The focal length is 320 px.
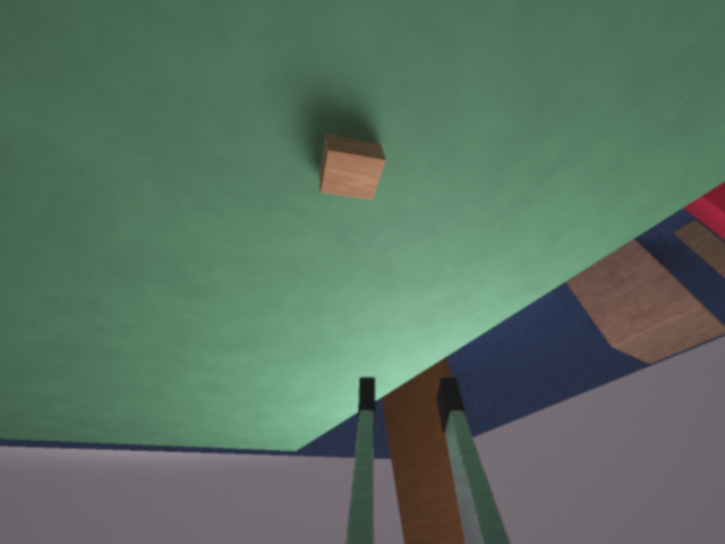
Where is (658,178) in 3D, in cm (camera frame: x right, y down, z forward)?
(35.9, -11.3, 39.0)

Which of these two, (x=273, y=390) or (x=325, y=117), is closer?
(x=325, y=117)

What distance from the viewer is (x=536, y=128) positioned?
0.323m

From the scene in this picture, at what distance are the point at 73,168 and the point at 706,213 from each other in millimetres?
1604

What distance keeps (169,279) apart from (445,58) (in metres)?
0.400

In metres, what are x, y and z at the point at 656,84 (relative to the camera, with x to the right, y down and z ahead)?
(0.278, -0.177, 0.304)

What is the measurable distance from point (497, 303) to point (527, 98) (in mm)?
342

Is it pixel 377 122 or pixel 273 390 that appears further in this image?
pixel 273 390

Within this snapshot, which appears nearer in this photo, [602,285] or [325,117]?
[325,117]

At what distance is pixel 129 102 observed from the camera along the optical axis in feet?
0.863

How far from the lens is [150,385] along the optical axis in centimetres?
62.3

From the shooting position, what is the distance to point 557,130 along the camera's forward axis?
1.074 feet

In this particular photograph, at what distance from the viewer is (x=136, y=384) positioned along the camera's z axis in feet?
2.012

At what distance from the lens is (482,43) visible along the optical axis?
0.262 meters

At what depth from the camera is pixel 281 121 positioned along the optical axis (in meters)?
0.288

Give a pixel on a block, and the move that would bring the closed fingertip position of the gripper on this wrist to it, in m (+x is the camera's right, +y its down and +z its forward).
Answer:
(350,167), offset (-0.029, -0.143, 0.166)

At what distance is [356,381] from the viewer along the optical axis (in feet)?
2.369

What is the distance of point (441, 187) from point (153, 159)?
29.0 centimetres
